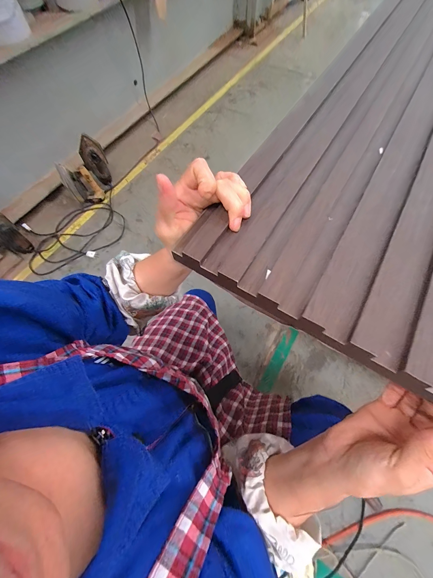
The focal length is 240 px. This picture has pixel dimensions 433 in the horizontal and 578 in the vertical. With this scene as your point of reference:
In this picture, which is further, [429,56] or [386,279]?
[429,56]

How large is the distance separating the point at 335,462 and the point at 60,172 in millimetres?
1519

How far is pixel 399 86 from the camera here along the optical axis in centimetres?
33.5

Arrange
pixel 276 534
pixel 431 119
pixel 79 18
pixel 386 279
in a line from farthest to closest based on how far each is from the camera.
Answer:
pixel 79 18, pixel 431 119, pixel 276 534, pixel 386 279

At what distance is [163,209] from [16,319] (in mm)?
156

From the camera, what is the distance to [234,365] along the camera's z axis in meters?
0.634

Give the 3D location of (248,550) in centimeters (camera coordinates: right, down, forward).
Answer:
(3.2, 25.8, 23.9)

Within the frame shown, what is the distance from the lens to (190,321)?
640 mm

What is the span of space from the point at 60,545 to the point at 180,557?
0.493 feet

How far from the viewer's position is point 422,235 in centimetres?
22.8

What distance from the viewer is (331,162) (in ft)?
0.902

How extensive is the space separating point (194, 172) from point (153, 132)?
1704mm

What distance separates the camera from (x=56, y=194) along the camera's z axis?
1252 mm

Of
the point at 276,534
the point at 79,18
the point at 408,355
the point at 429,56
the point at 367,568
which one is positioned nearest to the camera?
the point at 408,355

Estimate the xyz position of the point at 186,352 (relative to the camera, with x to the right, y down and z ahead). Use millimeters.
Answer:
(-73, 154, 587)

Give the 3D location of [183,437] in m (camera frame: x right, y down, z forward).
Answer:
(-0.038, 0.167, 0.272)

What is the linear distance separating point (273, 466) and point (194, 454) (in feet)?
0.331

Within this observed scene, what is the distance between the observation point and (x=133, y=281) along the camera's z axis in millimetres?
321

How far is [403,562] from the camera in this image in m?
0.666

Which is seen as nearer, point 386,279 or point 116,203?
point 386,279

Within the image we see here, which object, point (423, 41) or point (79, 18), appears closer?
point (423, 41)

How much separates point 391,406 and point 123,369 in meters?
0.283

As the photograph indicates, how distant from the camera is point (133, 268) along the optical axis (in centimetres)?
33.3
